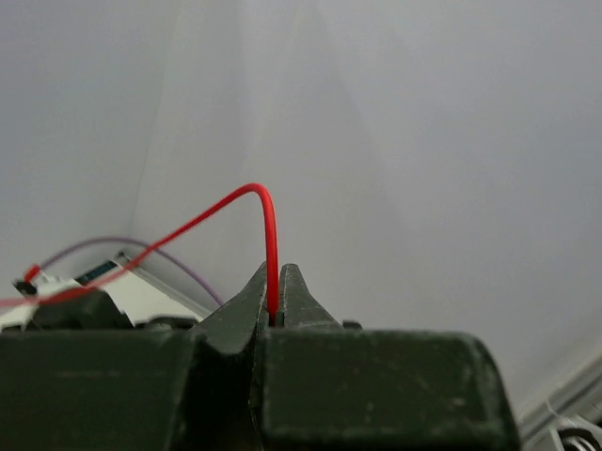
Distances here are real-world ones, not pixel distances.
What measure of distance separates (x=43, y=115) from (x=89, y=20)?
17.0 centimetres

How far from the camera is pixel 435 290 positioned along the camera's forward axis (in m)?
0.759

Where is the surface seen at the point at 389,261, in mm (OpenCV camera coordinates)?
(200, 68, 770)

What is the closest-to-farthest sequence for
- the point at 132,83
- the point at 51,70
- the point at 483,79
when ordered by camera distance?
the point at 51,70
the point at 483,79
the point at 132,83

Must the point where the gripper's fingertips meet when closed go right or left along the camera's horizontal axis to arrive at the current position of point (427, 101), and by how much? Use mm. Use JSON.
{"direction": "right", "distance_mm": 240}

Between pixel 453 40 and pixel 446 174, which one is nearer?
pixel 453 40

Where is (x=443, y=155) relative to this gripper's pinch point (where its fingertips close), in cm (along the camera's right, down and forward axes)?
(27.7, -15.0, 51.7)

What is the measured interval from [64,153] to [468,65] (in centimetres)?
72.6

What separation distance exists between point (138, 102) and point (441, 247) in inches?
27.18

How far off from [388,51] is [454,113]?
0.159 m

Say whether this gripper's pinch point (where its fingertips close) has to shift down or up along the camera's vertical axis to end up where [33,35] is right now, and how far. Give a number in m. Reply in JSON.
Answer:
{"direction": "up", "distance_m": 0.293}

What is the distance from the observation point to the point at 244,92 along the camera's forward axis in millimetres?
754

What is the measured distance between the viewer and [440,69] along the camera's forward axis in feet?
2.040

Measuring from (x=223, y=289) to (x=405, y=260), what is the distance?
0.459 meters

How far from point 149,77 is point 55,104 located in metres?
0.216

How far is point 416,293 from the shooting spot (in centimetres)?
77.5

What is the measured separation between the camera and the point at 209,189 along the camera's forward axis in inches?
33.88

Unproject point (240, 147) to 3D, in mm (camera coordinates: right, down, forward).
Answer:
(-116, -178, 799)

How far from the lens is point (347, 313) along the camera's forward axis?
0.847 meters

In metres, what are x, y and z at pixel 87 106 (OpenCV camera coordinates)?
(-0.373, -0.222, 0.662)

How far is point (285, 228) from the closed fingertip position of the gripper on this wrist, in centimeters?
67.9

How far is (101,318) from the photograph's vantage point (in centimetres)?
39.3

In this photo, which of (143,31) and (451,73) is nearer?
(451,73)

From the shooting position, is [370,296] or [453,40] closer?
[453,40]

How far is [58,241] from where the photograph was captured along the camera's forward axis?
0.768 metres

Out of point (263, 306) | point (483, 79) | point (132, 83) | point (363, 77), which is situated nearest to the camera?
point (263, 306)

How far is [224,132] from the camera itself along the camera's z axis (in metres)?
0.799
